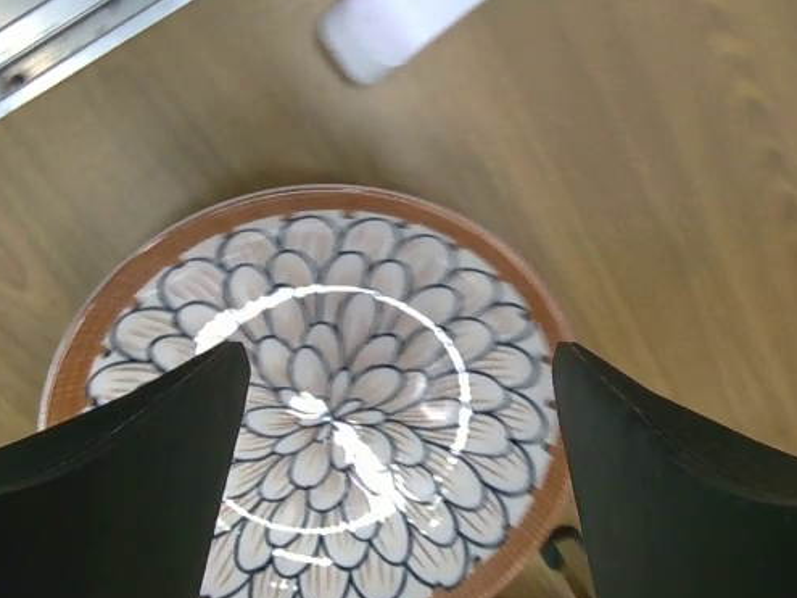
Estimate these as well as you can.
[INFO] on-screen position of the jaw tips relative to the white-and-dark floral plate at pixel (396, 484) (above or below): above
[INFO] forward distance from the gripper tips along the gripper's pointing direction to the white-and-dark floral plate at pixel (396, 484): 3.0 cm
